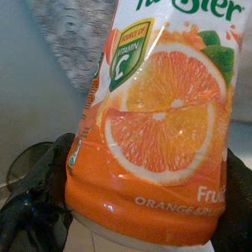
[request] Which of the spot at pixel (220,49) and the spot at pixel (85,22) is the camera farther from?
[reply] spot at pixel (85,22)
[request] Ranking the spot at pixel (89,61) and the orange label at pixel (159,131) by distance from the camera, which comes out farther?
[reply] spot at pixel (89,61)
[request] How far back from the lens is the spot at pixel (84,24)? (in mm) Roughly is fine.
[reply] 477
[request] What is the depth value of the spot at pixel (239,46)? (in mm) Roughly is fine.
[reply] 68
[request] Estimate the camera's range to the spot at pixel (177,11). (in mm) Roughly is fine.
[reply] 62
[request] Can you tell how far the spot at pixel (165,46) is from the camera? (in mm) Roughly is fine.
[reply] 61
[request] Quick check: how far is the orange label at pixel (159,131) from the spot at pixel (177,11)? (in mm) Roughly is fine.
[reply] 35
